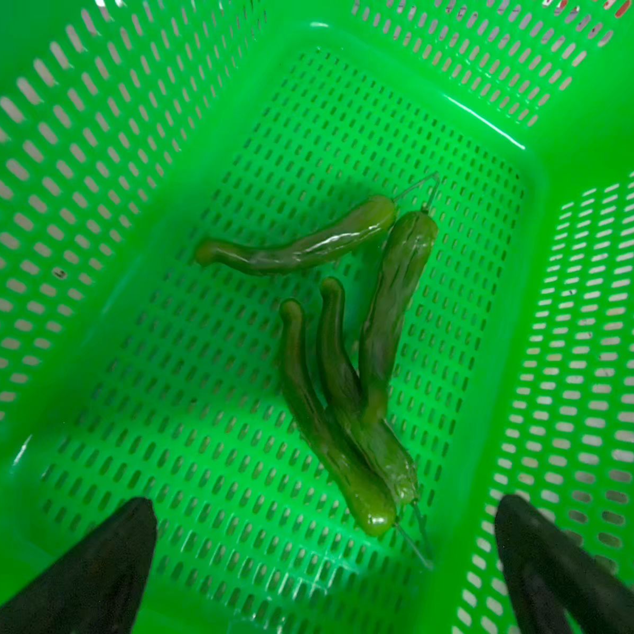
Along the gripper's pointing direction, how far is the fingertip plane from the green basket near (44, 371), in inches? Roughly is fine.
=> Roughly 2 in ahead of the tips.
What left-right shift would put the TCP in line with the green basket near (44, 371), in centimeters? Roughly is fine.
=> My estimate is 11 cm to the left.
